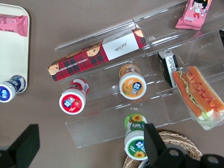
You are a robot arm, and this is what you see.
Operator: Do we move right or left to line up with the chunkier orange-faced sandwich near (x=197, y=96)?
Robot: Right, I think.
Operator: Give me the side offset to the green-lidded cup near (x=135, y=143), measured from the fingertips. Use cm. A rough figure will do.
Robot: It comes to 7 centimeters to the right.
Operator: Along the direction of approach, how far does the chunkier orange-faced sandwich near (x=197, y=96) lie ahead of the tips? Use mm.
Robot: Roughly 148 millimeters ahead of the tips.
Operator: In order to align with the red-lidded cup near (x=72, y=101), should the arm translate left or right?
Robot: I'm going with left.
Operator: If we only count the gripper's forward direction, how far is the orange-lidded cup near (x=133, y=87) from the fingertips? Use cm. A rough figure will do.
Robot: It's 21 centimeters.
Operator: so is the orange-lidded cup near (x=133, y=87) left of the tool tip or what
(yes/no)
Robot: No
